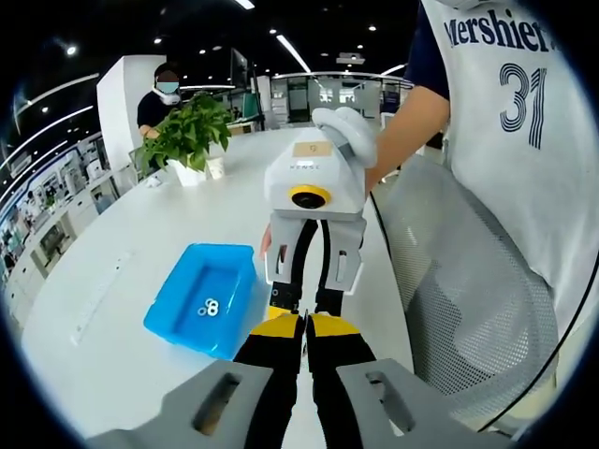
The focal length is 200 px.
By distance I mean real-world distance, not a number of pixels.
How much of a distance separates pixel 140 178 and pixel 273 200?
9.888ft

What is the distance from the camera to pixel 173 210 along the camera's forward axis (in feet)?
1.70

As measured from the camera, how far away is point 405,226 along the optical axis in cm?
33.6

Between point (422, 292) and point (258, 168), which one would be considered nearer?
point (422, 292)

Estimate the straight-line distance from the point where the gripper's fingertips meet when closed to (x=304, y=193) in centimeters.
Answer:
7.9

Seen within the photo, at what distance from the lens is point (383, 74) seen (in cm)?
430.7

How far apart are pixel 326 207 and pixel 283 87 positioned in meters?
6.37

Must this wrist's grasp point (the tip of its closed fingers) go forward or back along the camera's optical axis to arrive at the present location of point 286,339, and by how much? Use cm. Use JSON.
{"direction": "back", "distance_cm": 3.5}

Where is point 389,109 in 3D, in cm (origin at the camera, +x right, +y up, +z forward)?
(268.6, 361.2, 493.4)

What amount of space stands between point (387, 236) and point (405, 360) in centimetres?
24.8

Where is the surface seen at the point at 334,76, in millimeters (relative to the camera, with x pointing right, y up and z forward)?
(934, 4455, 4577)

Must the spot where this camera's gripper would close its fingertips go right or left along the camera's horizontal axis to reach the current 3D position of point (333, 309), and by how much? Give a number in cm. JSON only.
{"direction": "right", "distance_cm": 2.1}

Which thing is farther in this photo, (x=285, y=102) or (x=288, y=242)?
(x=285, y=102)

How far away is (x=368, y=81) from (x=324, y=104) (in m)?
1.59

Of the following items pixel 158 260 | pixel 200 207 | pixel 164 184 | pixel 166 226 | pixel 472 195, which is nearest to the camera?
pixel 472 195

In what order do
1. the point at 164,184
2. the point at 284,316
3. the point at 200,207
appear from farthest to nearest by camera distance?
the point at 164,184 → the point at 200,207 → the point at 284,316

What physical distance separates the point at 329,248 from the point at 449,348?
204 mm

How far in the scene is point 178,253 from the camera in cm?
35.3

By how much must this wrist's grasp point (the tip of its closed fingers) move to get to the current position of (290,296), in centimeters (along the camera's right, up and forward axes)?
(-1.4, 0.1, 4.2)

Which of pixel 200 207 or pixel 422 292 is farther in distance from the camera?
pixel 200 207

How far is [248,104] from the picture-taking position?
151.7cm

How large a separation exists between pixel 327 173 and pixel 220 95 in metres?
6.30

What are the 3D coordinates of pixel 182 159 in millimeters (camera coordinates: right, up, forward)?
(-393, 218, 530)

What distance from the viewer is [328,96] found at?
5.00 meters

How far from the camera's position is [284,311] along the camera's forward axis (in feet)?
0.50

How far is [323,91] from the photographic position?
16.113 ft

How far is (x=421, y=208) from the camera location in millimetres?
310
